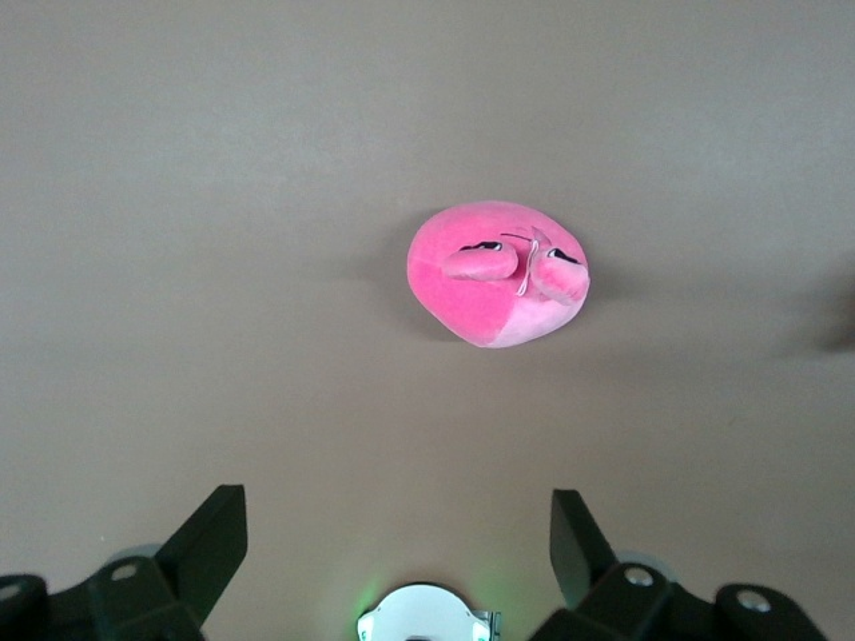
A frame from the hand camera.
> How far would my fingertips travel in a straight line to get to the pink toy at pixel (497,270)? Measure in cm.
The Euclidean distance from the gripper fingertips to the pink toy at pixel (497,270) is 28.0 centimeters.
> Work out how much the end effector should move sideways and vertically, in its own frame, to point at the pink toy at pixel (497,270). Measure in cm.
To center the pink toy at pixel (497,270) on the tool axis, the gripper moves 6.3 centimeters to the right and 8.4 centimeters up.
